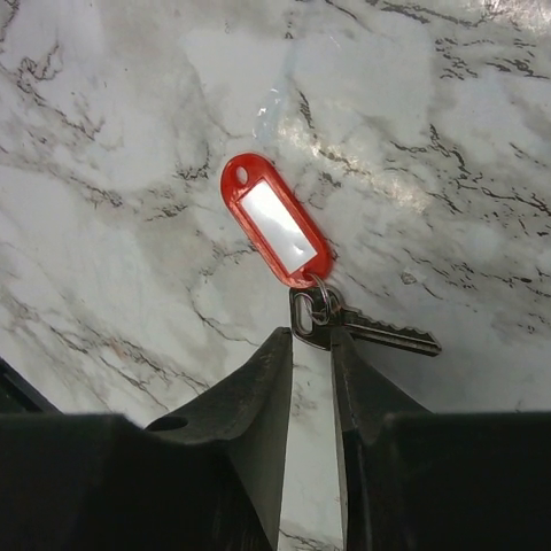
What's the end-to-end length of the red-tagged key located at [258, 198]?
Approximately 4.6 centimetres
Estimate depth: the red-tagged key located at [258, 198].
Approximately 14.8 centimetres
